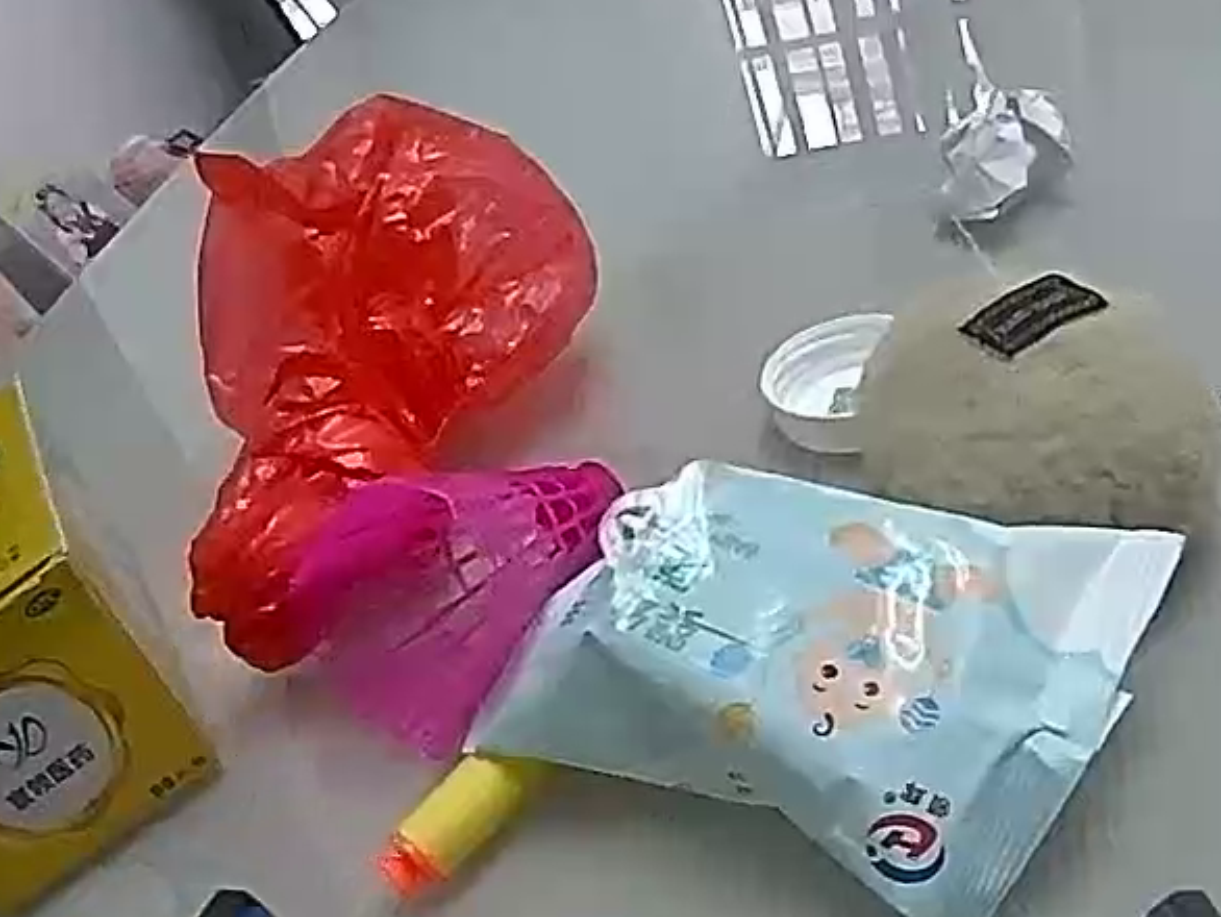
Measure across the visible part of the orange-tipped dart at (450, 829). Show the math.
Actual size ≈ 3.2 cm
Edges: (389, 891), (519, 761)
Apparent size = √((519 - 389)² + (891 - 761)²) = 184 px
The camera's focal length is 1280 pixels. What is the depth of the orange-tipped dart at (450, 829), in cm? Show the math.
Distance = focal length · actual size / apparent size = 1280 · 3.2 / 184 = 22.3 cm
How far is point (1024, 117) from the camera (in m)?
0.322
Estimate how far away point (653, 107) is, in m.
0.469
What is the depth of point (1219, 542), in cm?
22.9
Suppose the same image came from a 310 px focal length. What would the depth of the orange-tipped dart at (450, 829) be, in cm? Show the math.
Distance = focal length · actual size / apparent size = 310 · 3.2 / 184 = 5.4 cm
